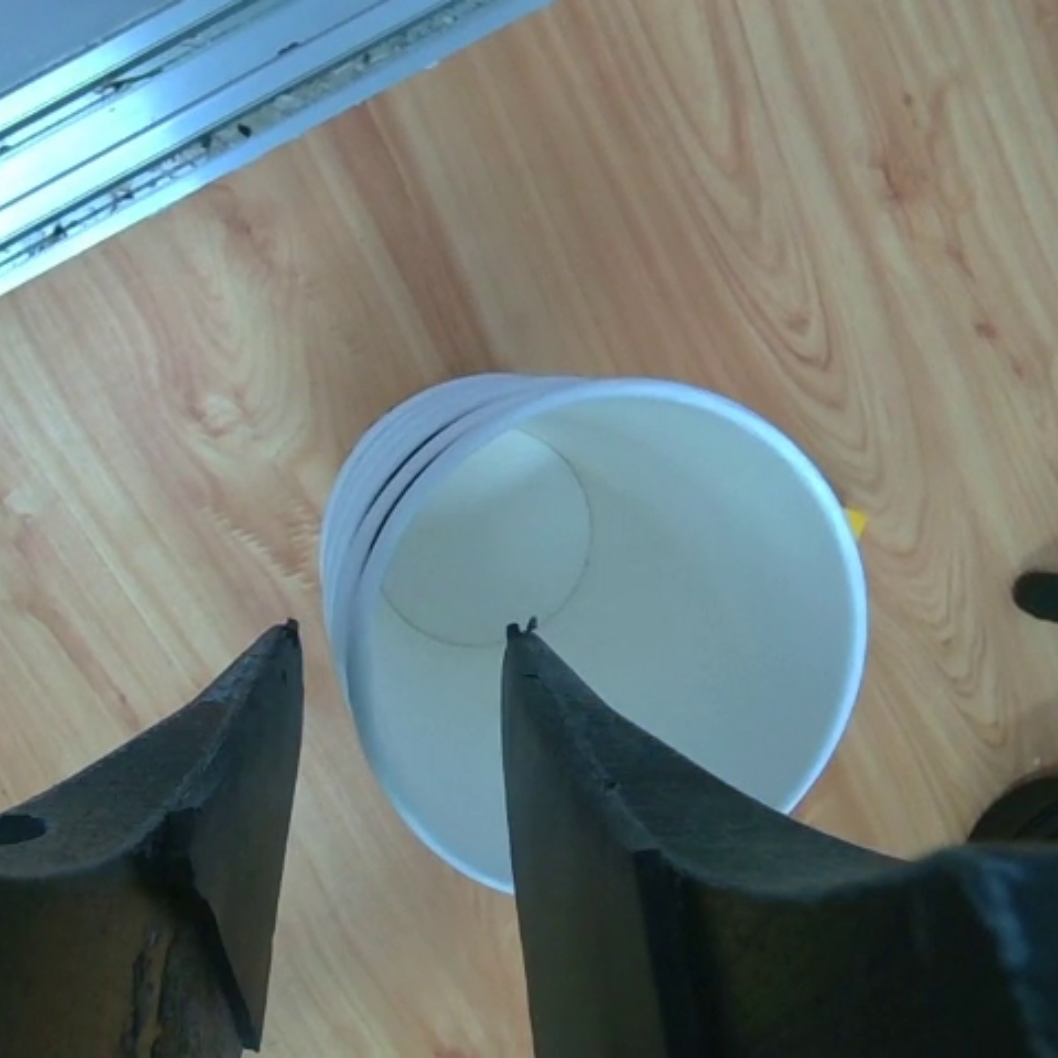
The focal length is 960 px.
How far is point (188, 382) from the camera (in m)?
0.326
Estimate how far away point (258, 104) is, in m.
0.333
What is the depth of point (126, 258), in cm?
31.5
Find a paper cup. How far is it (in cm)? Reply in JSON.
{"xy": [596, 505], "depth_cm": 25.0}
